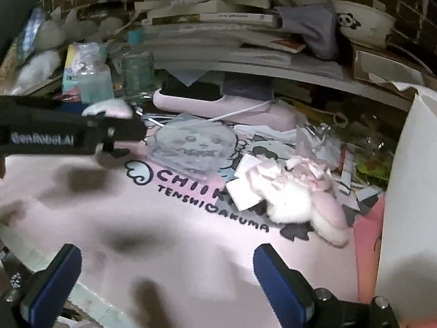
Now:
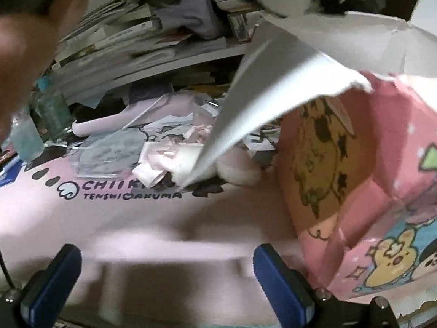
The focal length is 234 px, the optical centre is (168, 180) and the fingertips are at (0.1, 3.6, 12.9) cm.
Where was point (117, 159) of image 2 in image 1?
[201, 154]
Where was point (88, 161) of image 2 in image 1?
[166, 143]
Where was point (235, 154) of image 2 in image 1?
[329, 204]
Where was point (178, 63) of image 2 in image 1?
[291, 74]
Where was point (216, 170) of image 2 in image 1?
[311, 216]
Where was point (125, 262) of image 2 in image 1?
[181, 284]
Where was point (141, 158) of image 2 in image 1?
[239, 172]
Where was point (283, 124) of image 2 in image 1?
[381, 192]
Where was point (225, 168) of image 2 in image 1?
[317, 216]
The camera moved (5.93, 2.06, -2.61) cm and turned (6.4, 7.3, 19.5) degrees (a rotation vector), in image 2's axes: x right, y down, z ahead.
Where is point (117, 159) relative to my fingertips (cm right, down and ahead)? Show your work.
Match in image 1: (201, 154)
Lens distortion: small
Without the rotation = (201, 154) rotated by (-6.4, -7.3, -19.5) degrees = (165, 176)
Disparity in x = 165 - 117 = 48 px
Pixels from centre = 165 - 168 = -3 px
Depth = (focal length × move right - pixels from centre × move ahead) / disparity = (234 × 5.93 - (-3) × (-2.61)) / 48 = (1387.62 - 7.83) / 48 = 1379.79 / 48 = 28.7 cm
Right of the camera ≈ -6.4 cm
Down from the camera ≈ -2.7 cm
Offset = (right, down, depth) - fingertips = (-6.4, -2.7, 28.7) - (0.1, 3.6, 12.9) = (-6.5, -6.3, 15.8) cm
Between the fingers? no
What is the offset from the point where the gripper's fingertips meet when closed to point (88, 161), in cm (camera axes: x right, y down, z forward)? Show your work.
Match in image 1: (166, 143)
Lens distortion: too large to triangulate
Depth ≈ 29.0 cm
Right of the camera ≈ -10.4 cm
Down from the camera ≈ -2.5 cm
Offset = (right, down, depth) - fingertips = (-10.4, -2.5, 29.0) - (0.1, 3.6, 12.9) = (-10.5, -6.1, 16.1) cm
Between the fingers? no
